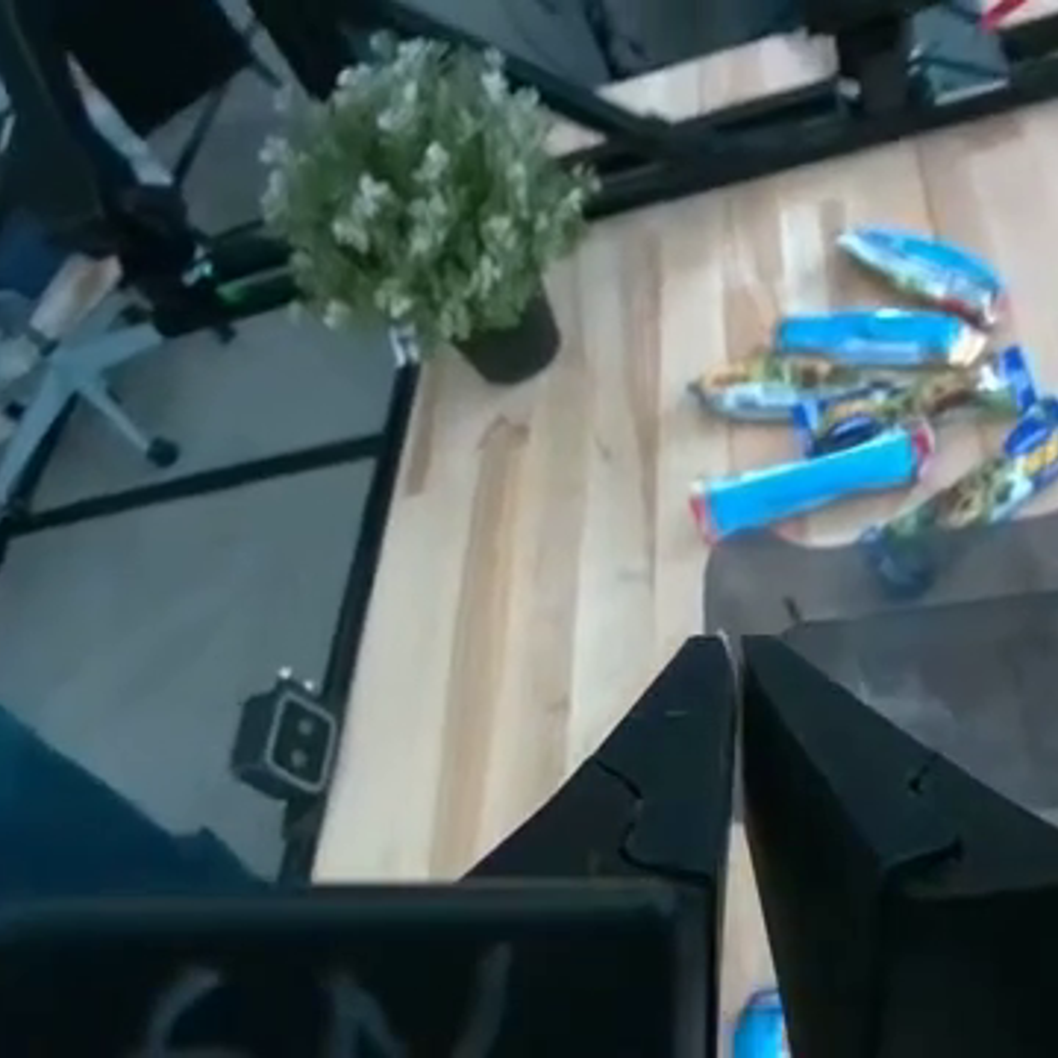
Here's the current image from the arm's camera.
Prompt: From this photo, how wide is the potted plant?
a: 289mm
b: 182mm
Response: b

